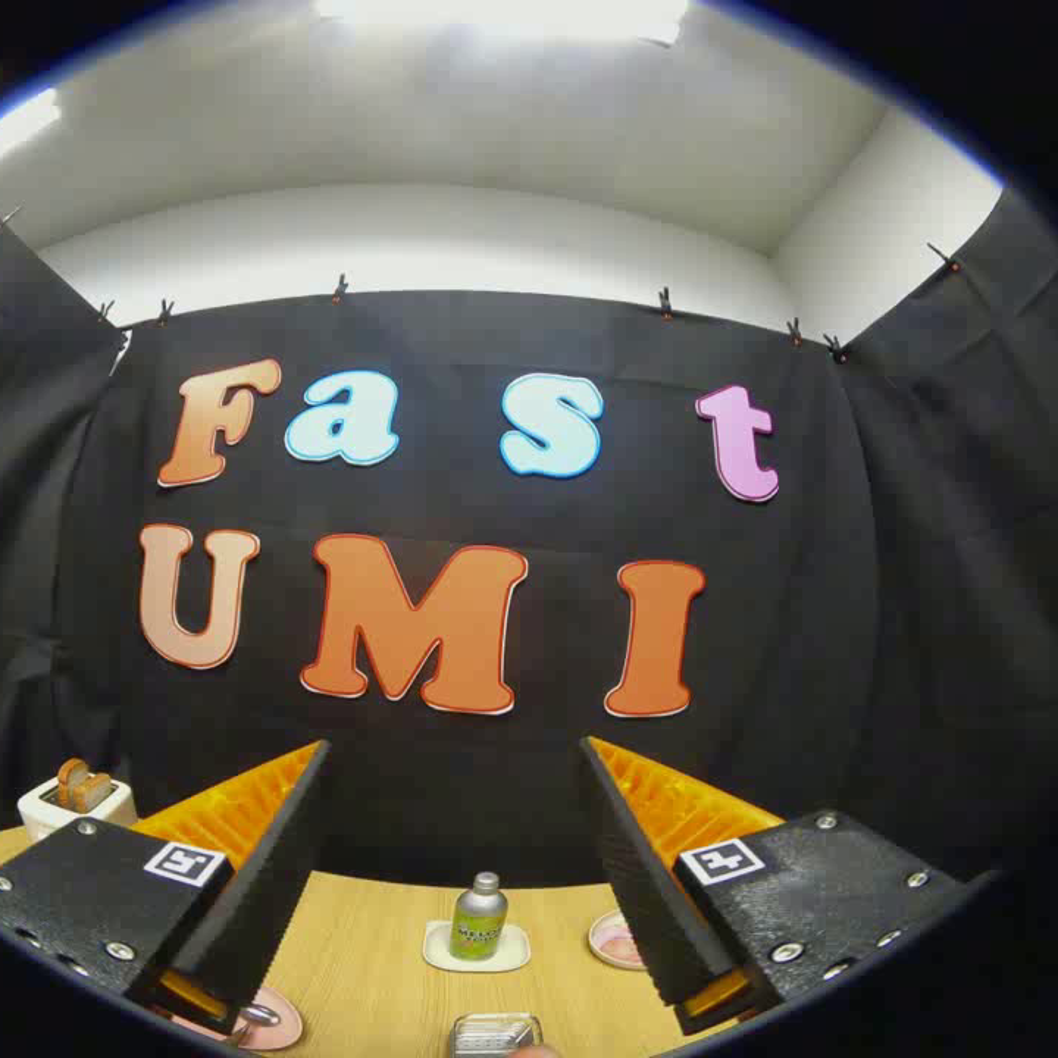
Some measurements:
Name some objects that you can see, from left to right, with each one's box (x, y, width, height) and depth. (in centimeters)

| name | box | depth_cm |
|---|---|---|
| black curtain | [59, 291, 817, 594] | 79.9 |
| orange letter | [140, 523, 120, 146] | 83.4 |
| orange letter | [157, 359, 124, 129] | 92.6 |
| blue letter | [285, 370, 113, 96] | 87.8 |
| orange letter | [301, 535, 227, 181] | 75.6 |
| blue letter | [501, 373, 103, 105] | 82.8 |
| orange letter | [604, 561, 101, 158] | 74.3 |
| purple letter | [695, 385, 84, 118] | 81.3 |

